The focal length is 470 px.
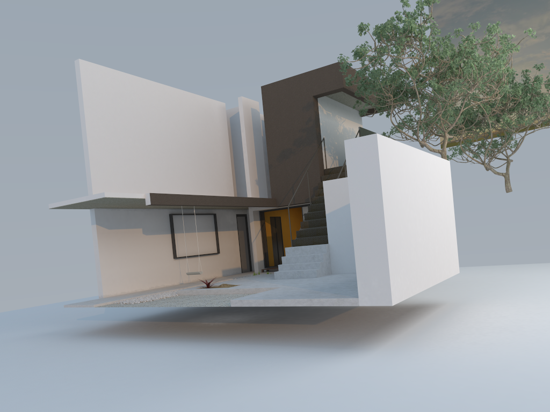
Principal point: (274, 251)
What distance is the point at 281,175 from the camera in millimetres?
14498

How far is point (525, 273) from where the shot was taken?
46.3ft

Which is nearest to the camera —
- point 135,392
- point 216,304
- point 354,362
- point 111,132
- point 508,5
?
point 135,392

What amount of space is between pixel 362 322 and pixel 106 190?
7.13 metres

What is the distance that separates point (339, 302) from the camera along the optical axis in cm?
691

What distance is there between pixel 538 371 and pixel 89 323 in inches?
413

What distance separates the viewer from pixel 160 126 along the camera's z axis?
13.5 metres

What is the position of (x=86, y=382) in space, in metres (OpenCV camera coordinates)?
(-2.57, 1.80, 6.47)

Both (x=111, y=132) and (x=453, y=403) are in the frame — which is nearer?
(x=453, y=403)

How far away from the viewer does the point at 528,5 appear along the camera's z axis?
20.5m

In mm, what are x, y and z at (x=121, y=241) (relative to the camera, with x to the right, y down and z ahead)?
(-3918, -246, 12073)

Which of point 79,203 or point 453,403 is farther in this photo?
point 79,203

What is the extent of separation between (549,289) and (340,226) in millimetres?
4897

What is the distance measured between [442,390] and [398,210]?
2.95 metres

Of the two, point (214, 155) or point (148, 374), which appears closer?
point (148, 374)

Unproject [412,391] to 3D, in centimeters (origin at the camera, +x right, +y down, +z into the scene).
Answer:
(141, 145, 487)

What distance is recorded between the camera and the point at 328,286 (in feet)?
28.6

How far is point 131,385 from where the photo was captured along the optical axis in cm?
607

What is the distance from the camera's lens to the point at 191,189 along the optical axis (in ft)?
47.2

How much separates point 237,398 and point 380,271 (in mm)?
2654

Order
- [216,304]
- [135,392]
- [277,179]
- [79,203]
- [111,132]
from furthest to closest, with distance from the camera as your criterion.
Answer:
[277,179]
[111,132]
[79,203]
[216,304]
[135,392]

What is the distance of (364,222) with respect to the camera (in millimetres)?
6610

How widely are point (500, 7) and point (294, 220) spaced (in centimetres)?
1412
